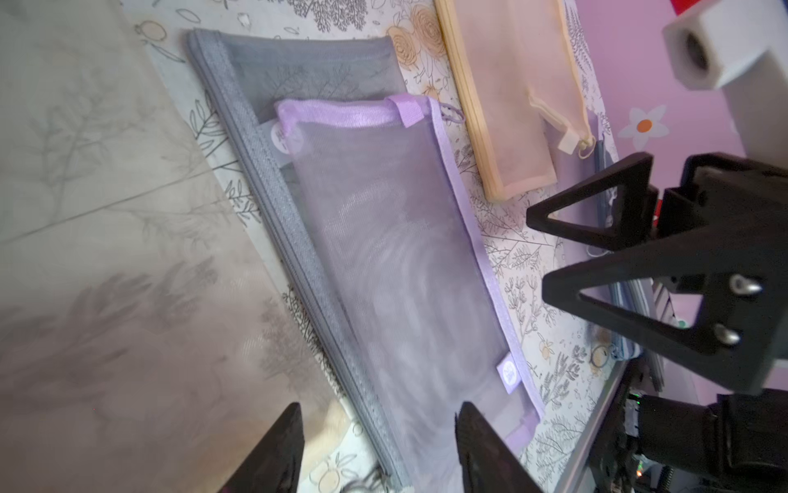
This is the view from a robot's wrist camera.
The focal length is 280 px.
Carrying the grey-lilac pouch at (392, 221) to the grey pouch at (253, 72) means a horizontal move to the left in the frame.
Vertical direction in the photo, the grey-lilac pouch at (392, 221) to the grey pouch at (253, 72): up.
